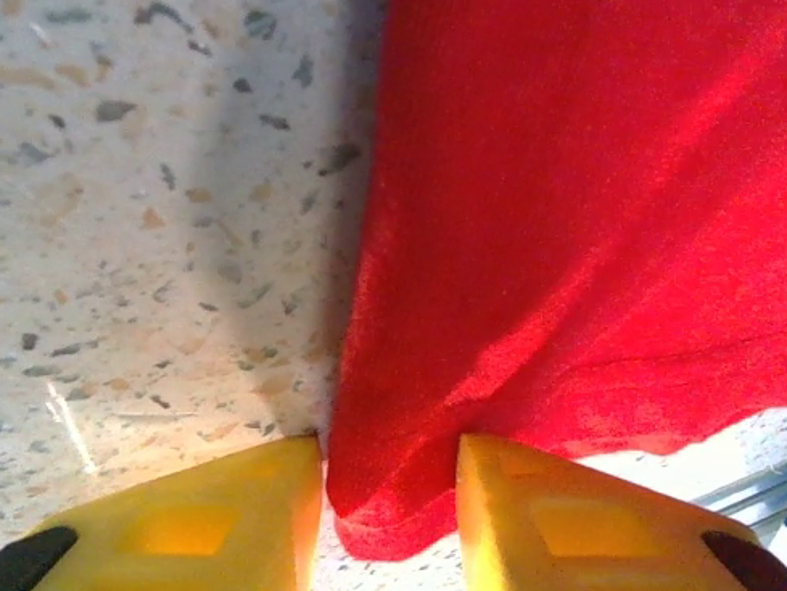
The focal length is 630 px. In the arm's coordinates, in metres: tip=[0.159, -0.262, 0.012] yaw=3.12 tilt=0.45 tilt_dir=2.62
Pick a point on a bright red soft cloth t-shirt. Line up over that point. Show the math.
Bright red soft cloth t-shirt: at (630, 223)
Where the gripper would land: (386, 464)
Error right in the image ≈ 0.033 m
Error up in the image ≈ 0.036 m
Image right, in the arm's axes = (cos(yaw), sin(yaw)) = (cos(3.12), sin(3.12)) = (-1.000, 0.022)
Image up, in the arm's axes = (-sin(yaw), cos(yaw)) = (-0.022, -1.000)
Move = error right × image right + error up × image up = 0.033 × (-1.000, 0.022) + 0.036 × (-0.022, -1.000) = (-0.034, -0.035) m
Goal = tip + move = (0.159, -0.262) + (-0.034, -0.035) = (0.125, -0.297) m
Length of the move = √((-0.034)² + (-0.035)²) = 0.049 m
Lined up before moving (within 0.02 m)? 0.049 ≥ 0.02, so no
